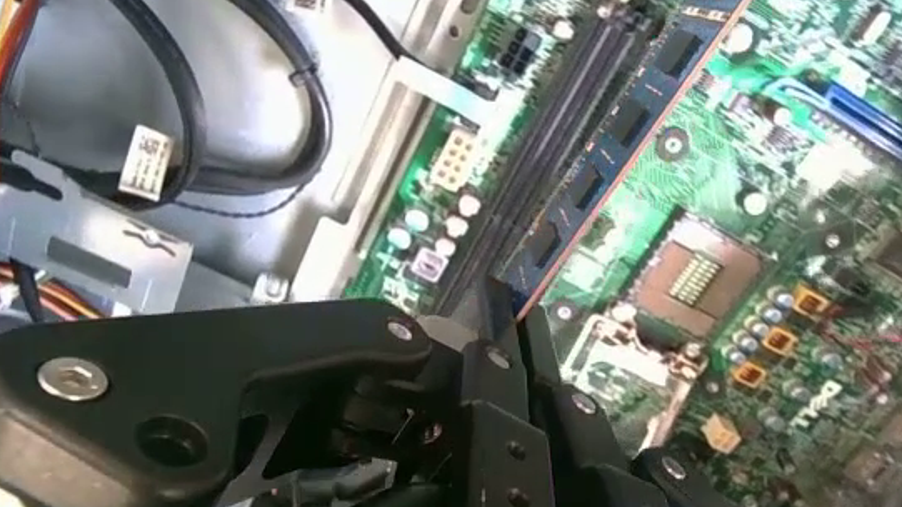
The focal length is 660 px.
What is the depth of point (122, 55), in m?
0.234
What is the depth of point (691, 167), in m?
0.237
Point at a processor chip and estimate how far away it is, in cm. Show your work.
Pixel: (699, 274)
Edges: (667, 323), (725, 235)
Size in pixels = √((725 − 667)² + (323 − 235)²) = 105 px
Real size ≈ 4.0 cm
Distance from the camera = focal length × real size ÷ size in pixels = 660 × 4.0 ÷ 105 = 25.1 cm
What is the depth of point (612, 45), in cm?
21.3
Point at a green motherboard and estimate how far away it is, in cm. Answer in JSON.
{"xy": [776, 309], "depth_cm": 25.7}
